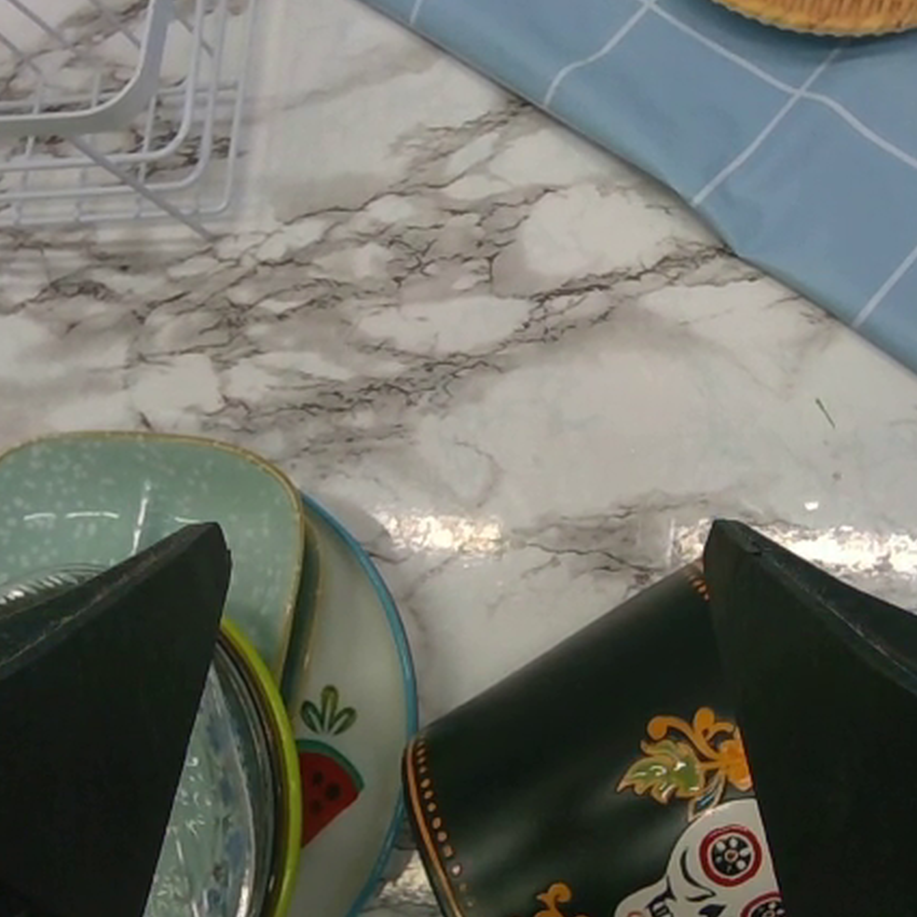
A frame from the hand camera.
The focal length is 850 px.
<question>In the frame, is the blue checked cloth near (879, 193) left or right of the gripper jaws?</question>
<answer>right</answer>
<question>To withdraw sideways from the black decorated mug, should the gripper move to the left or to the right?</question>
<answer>left</answer>
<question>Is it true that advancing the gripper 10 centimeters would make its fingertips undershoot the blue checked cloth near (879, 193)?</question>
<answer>yes</answer>
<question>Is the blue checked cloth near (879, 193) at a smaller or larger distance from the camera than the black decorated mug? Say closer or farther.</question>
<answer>farther</answer>
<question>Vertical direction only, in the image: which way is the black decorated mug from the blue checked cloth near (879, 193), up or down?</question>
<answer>down</answer>
